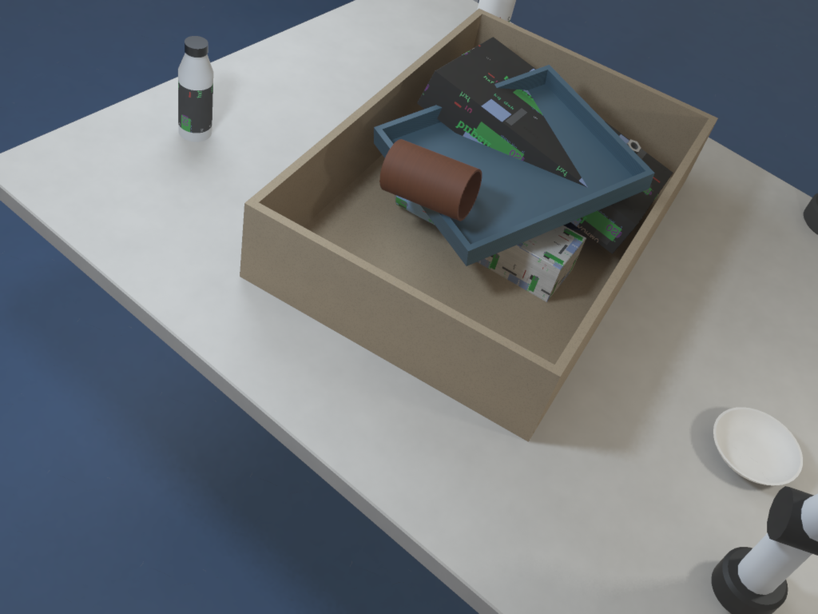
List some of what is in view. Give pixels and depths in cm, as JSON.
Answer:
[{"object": "bottle", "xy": [195, 91], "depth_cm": 121.7}]

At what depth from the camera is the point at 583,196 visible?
3.872 feet

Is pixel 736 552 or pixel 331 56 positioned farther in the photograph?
pixel 331 56

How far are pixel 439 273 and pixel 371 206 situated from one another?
0.472 feet

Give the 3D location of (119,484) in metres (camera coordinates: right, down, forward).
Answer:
(-0.510, 0.312, 1.620)

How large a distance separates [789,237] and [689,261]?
19.5 cm

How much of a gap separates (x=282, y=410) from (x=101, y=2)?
2019 millimetres

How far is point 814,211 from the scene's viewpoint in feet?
4.545

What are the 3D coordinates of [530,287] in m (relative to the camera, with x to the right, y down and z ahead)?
(0.156, -0.025, 1.186)

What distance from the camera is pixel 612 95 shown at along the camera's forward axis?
1390 mm

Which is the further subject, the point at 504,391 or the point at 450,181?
the point at 450,181

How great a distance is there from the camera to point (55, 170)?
118.9 cm

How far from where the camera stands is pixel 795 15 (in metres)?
3.363

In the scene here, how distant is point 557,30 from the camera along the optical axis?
2973 mm

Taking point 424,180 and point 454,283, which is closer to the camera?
point 424,180

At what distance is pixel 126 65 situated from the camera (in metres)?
2.434

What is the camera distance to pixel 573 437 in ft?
3.444

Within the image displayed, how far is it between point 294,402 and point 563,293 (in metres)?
0.399
